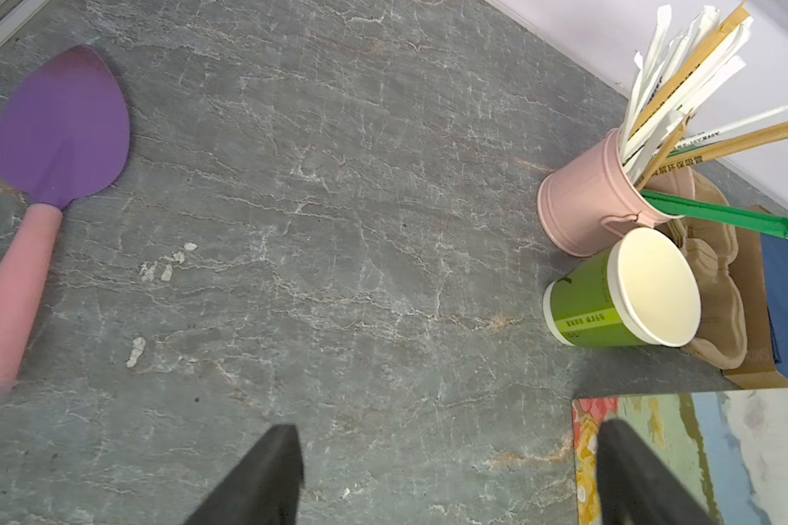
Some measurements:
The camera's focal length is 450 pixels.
**Question:** Suppose the green paper cup gets bumped leftward in the photo. Does that move it toward the centre?
**Answer:** Yes.

**Question:** Which horizontal direction in the camera image points from the green paper cup toward the purple trowel: left or right?
**Answer:** Left.

**Question:** If someone blew on the purple trowel from the side facing away from the middle of the photo, which way would it drift in the image, right or left?
**Answer:** Right.

